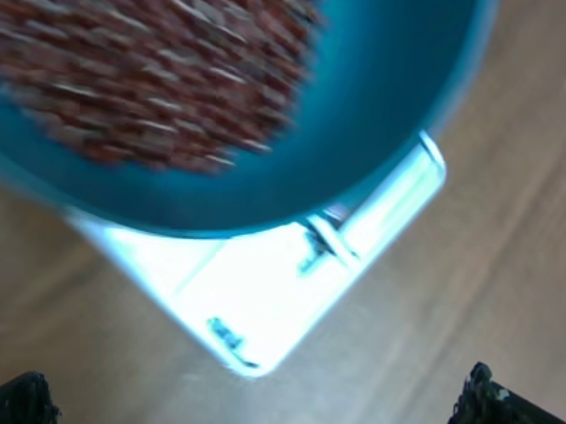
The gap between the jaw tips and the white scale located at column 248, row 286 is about 0.11 meters.
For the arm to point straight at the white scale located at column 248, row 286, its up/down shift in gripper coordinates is 0.04 meters down.
